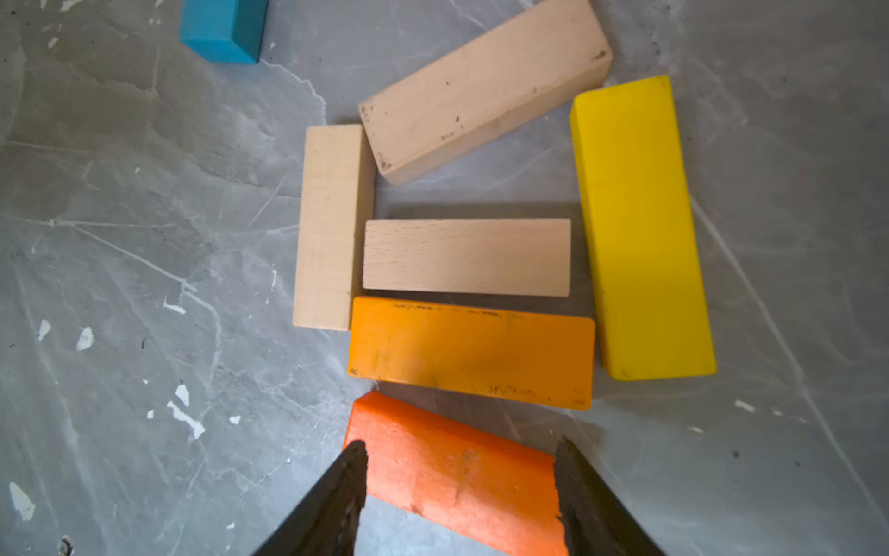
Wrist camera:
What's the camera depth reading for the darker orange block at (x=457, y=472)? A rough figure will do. The darker orange block at (x=457, y=472) has a depth from the camera of 0.11 m.
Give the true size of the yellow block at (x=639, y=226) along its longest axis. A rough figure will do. The longest visible dimension of the yellow block at (x=639, y=226) is 0.09 m.
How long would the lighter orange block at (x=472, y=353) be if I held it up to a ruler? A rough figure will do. End to end, the lighter orange block at (x=472, y=353) spans about 0.09 m.
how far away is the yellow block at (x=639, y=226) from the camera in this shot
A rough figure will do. Measured from the camera, the yellow block at (x=639, y=226) is 0.10 m away.
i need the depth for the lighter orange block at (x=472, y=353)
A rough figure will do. By my estimate, the lighter orange block at (x=472, y=353) is 0.11 m from the camera.
